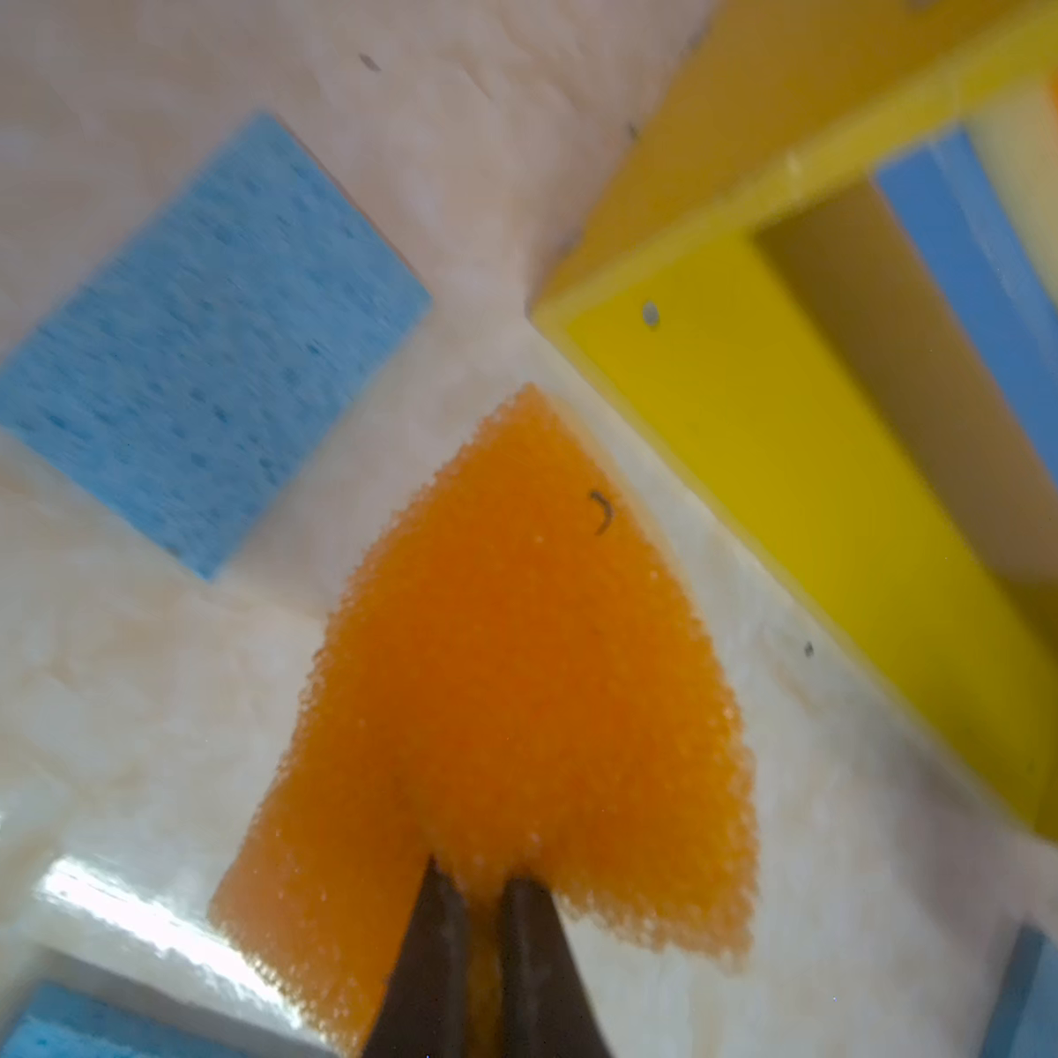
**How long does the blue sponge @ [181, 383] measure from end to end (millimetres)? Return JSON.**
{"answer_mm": 116}

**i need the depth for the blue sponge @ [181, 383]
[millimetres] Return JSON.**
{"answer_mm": 176}

